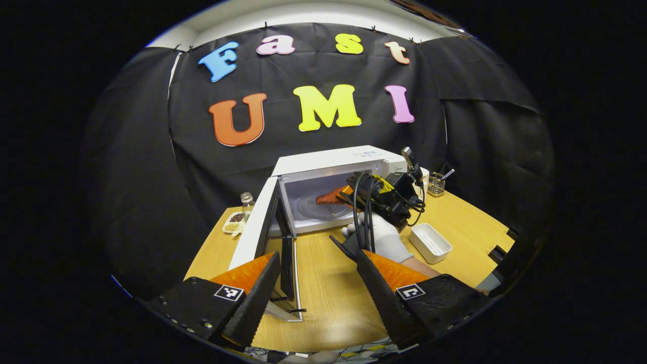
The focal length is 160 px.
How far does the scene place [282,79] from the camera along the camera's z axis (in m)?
0.663

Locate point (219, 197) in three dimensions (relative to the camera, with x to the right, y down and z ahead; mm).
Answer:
(-555, 79, 751)

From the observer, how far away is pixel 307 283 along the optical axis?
0.317 meters

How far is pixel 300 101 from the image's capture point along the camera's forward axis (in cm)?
73.0

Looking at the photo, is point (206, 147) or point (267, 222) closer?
point (267, 222)

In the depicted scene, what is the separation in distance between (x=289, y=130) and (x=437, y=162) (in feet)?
3.300

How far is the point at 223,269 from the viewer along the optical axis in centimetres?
34.6

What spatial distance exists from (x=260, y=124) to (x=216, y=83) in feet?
1.349

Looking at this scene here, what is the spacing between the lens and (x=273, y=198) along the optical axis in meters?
0.315

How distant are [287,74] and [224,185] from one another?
0.752 meters

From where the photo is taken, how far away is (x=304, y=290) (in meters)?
0.297

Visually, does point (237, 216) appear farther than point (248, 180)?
No

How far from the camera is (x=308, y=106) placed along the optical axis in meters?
0.747

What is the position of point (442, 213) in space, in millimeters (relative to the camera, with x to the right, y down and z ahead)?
(476, 127, 497)

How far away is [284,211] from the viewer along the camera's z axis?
0.418 metres

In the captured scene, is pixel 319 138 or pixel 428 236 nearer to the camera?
pixel 428 236

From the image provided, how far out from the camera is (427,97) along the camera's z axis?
0.771 meters

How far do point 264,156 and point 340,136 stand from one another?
1.359ft

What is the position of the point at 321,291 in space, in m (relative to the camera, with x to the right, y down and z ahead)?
(0.001, 0.272, 0.291)

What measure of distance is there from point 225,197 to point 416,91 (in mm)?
1399

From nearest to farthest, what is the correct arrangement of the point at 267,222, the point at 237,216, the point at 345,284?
the point at 267,222
the point at 345,284
the point at 237,216

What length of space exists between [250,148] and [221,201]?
0.365m

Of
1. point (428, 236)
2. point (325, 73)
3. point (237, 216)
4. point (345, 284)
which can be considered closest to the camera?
point (345, 284)
